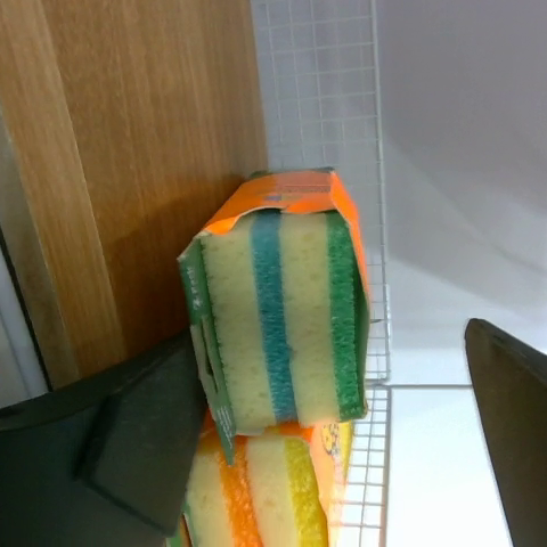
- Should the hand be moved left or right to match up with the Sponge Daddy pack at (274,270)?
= left
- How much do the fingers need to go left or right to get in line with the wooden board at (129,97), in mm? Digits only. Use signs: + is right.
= -63
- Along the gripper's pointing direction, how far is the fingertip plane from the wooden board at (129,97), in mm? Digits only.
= 42
